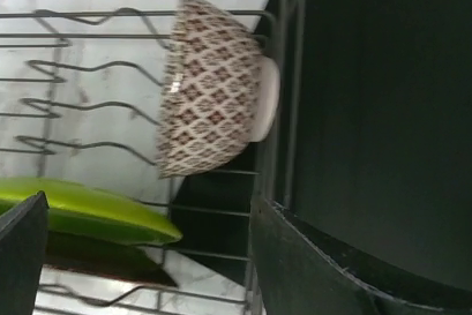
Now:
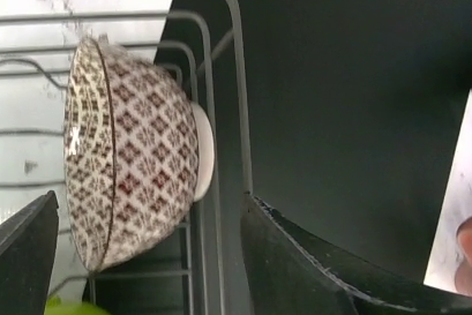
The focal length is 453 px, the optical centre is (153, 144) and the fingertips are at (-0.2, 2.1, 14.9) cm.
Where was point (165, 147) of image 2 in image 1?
[224, 92]
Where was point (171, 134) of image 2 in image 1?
[232, 83]
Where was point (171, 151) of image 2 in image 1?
[229, 97]
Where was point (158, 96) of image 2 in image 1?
[227, 50]
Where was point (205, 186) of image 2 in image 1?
[264, 131]
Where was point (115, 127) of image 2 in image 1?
[183, 71]
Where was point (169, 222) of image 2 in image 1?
[220, 152]
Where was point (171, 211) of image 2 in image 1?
[222, 144]
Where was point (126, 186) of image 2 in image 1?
[184, 117]
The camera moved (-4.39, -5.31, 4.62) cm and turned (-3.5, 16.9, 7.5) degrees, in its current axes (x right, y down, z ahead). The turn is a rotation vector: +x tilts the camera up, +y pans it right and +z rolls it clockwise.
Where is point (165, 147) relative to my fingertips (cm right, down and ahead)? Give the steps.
Match in image 1: (224, 92)
Lens distortion: small
Corrected for the turn = (224, 92) rotated by (3.5, -16.9, -7.5) degrees = (80, 64)
Shift in x = 80 − 165 = -85 px
Pixels from centre = 80 − 153 = -73 px
Depth = (focal length × move right − pixels from centre × move ahead) / shift = (453 × (-4.39) − (-73) × 4.62) / (-85) = (-1988.67 − (-337.26)) / (-85) = -1651.41 / (-85) = 19.4 cm
Right of the camera = (x − centre x) × depth / focal length = (165 − 153) × 19.4 / 453 = 0.5 cm
Down from the camera = (y − centre y) × depth / focal length = (147 − 144) × 19.4 / 453 = 0.1 cm
Offset = (right, down, depth) − fingertips = (0.5, 0.1, 19.4) − (-0.2, 2.1, 14.9) = (0.7, -2.0, 4.5) cm
Would closing now pinch that exact spot? no
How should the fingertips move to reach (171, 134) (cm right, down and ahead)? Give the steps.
Match in image 1: (232, 83)
Lens distortion: small
Corrected for the turn = (232, 83) rotated by (3.5, -16.9, -7.5) degrees = (87, 54)
Shift in x = 87 − 171 = -84 px
Pixels from centre = 87 − 153 = -66 px
Depth = (focal length × move right − pixels from centre × move ahead) / shift = (453 × (-4.39) − (-66) × 4.62) / (-84) = (-1988.67 − (-304.92)) / (-84) = -1683.75 / (-84) = 20.0 cm
Right of the camera = (x − centre x) × depth / focal length = (171 − 153) × 20.0 / 453 = 0.8 cm
Down from the camera = (y − centre y) × depth / focal length = (134 − 144) × 20.0 / 453 = -0.4 cm
Offset = (right, down, depth) − fingertips = (0.8, -0.4, 20.0) − (-0.2, 2.1, 14.9) = (1.0, -2.5, 5.1) cm
Would closing now pinch that exact spot? no
